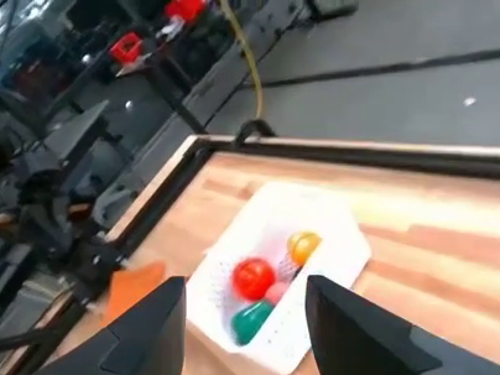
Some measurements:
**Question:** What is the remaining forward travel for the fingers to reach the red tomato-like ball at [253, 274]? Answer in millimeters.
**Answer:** The red tomato-like ball at [253, 274] is 340 millimeters ahead.

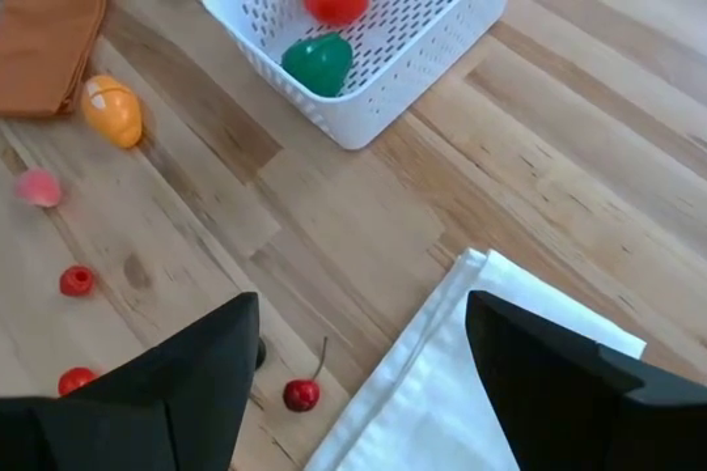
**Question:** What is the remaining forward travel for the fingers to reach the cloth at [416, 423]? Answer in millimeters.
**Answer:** The cloth at [416, 423] is 105 millimeters ahead.

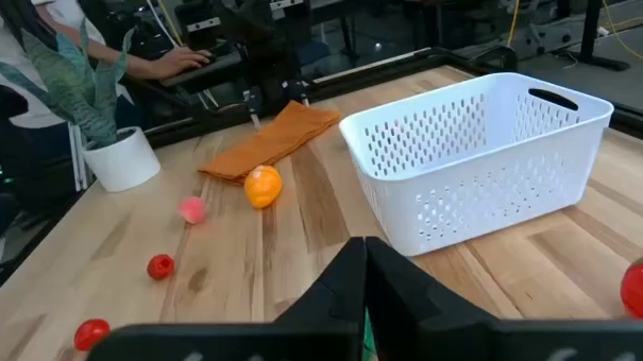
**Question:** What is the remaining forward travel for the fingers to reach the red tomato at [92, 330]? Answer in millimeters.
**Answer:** The red tomato at [92, 330] is 126 millimeters ahead.

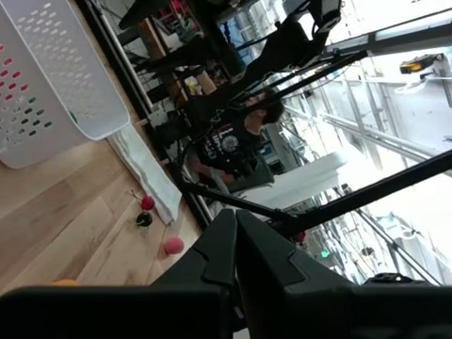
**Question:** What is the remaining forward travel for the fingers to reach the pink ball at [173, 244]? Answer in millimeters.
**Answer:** The pink ball at [173, 244] is 357 millimeters ahead.

